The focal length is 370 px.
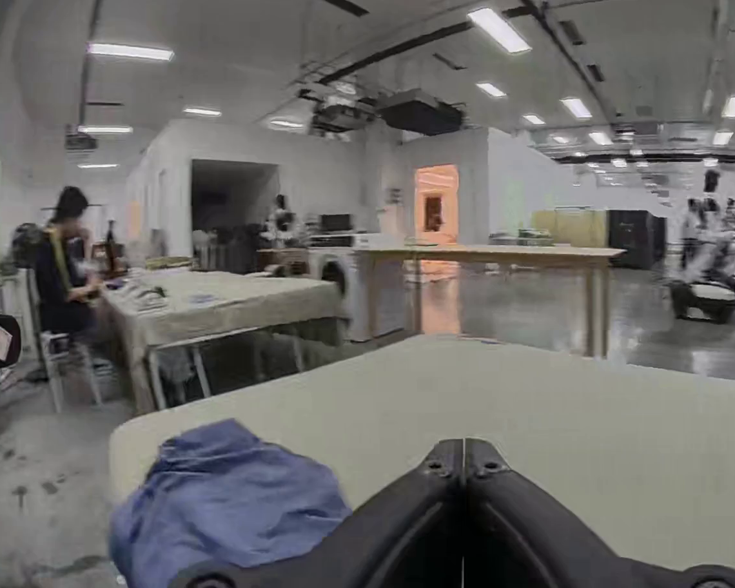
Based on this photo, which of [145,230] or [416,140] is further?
[416,140]

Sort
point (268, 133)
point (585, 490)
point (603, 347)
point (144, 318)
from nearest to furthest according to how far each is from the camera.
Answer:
1. point (585, 490)
2. point (144, 318)
3. point (603, 347)
4. point (268, 133)

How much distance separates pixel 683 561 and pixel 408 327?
296.9cm

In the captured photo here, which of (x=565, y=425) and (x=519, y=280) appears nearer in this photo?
(x=565, y=425)

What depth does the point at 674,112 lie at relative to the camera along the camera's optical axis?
17.417 feet

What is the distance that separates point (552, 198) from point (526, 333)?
5448mm

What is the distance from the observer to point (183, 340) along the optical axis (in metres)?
1.49

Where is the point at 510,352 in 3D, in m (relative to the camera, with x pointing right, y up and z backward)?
(0.445, -0.188, -1.079)

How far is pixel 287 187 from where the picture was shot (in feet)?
23.23

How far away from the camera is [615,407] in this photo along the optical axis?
639 millimetres

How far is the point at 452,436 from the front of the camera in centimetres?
64.6

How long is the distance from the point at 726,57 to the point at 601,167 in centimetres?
368.8

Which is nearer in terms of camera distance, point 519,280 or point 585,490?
point 585,490

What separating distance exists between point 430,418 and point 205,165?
22.151ft

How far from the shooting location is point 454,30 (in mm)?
3884

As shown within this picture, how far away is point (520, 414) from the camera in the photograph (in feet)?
2.27

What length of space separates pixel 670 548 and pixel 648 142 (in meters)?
8.70

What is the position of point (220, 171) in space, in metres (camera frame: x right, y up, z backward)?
(-2.846, 2.218, -6.419)

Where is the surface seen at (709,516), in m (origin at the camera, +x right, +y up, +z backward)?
(0.429, -0.314, -0.274)

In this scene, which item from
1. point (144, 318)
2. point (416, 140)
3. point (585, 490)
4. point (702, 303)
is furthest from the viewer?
point (416, 140)

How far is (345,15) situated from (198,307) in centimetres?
638.1

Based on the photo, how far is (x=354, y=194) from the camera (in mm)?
7964

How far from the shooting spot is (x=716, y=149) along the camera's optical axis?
467.2cm
